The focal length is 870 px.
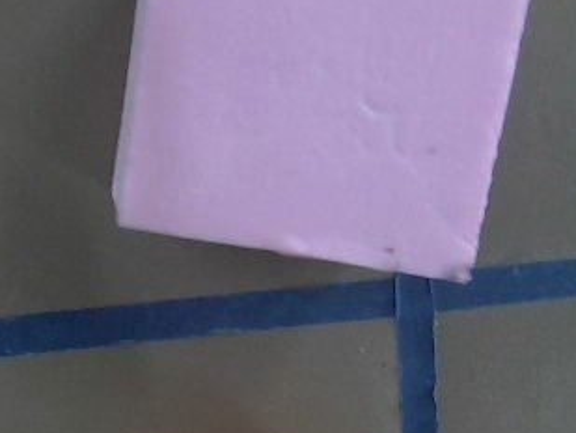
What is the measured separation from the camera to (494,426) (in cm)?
22.8

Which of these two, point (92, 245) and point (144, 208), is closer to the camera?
point (144, 208)

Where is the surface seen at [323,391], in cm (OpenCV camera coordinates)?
(0.9, 4.3, 21.7)

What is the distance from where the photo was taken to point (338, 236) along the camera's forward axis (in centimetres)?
15.1

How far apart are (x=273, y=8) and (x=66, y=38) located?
0.069 metres

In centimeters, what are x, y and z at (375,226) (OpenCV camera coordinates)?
(1.5, 0.2, 15.2)

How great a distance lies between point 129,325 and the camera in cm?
20.4

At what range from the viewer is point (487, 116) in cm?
15.3

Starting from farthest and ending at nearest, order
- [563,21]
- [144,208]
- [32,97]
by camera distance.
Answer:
[563,21] > [32,97] > [144,208]

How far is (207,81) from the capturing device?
5.61 inches

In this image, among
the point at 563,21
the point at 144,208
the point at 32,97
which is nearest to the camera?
the point at 144,208

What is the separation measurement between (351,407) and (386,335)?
0.067 feet

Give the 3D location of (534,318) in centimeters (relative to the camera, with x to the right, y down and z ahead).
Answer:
(6.1, 2.6, 22.6)

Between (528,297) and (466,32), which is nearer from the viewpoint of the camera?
(466,32)

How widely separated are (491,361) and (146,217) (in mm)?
117

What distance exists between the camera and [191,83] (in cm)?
14.2

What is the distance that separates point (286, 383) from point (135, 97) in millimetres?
98

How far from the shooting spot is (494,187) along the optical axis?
220 mm

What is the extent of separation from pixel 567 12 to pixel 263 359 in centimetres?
11.0

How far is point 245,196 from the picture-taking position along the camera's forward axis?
0.480 ft

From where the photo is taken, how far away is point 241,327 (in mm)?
210

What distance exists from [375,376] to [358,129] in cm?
8.9
